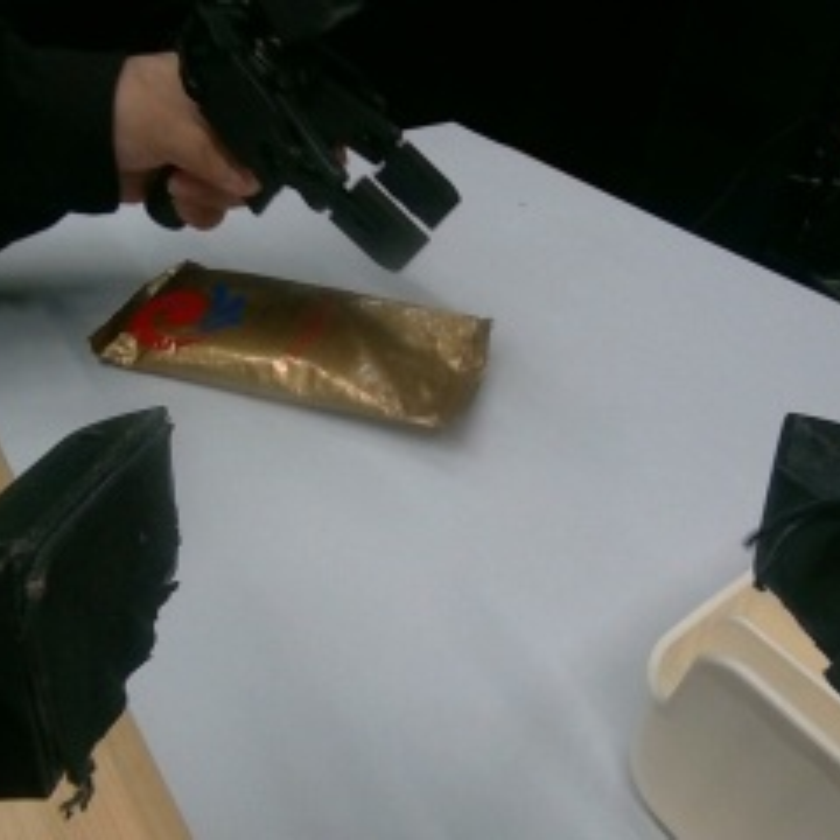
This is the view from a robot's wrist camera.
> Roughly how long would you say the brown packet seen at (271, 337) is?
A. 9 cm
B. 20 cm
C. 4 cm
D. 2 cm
B.
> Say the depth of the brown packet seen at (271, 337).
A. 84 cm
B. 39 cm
B.
